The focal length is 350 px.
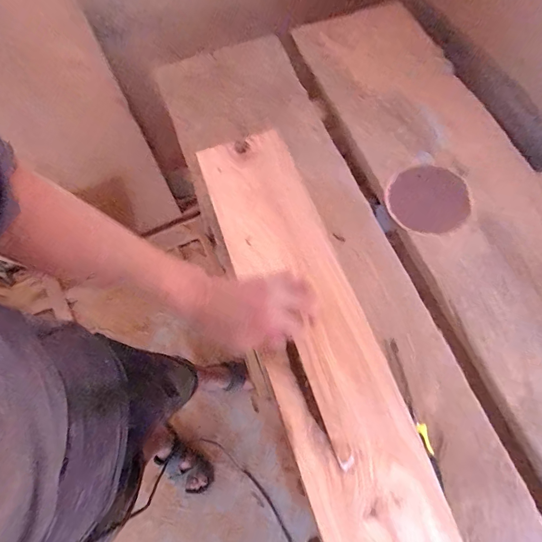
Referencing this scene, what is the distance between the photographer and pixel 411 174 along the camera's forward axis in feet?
2.463

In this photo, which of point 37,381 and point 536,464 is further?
point 536,464

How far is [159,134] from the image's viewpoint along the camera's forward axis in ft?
3.969

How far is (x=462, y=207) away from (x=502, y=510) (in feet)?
1.683

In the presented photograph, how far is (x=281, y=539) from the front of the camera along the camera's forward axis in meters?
1.066

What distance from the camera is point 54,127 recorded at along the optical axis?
1.019 meters

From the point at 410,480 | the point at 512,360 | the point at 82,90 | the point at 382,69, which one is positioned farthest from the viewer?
the point at 82,90

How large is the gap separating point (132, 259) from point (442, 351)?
50.5 cm

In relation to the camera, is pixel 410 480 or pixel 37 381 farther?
pixel 410 480

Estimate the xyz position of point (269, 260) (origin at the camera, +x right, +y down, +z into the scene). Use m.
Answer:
(-0.002, -0.015, 0.508)

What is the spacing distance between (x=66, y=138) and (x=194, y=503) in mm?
1194

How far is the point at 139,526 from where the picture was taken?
1096 millimetres

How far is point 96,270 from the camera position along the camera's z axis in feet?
1.207

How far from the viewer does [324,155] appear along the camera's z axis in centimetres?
78.9

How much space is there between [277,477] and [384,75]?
1182 millimetres

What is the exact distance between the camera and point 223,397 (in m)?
1.199

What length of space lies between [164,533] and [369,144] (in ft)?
4.168

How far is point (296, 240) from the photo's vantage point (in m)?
0.519

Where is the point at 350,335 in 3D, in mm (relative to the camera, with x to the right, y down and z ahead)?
(103, 84, 458)

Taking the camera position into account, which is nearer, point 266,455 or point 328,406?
point 328,406

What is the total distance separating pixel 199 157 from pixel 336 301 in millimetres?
335

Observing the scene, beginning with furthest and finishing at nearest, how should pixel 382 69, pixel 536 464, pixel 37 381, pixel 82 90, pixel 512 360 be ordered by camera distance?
pixel 82 90 → pixel 382 69 → pixel 512 360 → pixel 536 464 → pixel 37 381

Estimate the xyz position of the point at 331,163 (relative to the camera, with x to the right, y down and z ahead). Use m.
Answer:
(0.133, -0.237, 0.780)
